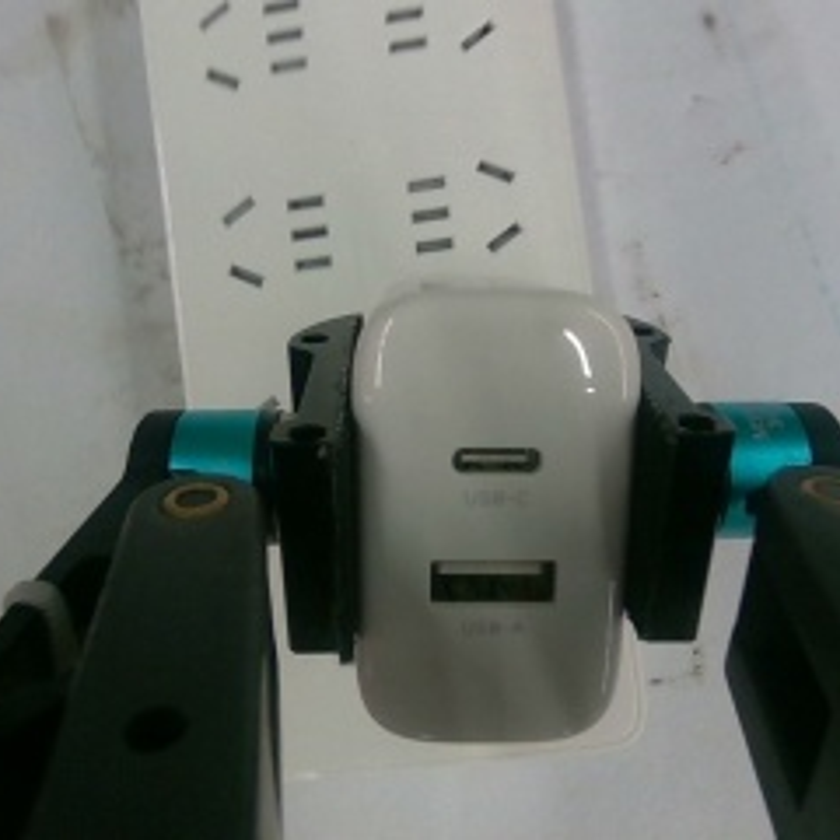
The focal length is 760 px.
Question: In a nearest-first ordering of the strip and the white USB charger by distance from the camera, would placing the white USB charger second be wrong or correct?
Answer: Wrong.

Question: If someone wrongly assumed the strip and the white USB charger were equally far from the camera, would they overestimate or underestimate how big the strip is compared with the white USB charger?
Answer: Underestimate.

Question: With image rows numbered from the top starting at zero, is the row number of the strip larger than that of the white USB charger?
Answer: No.

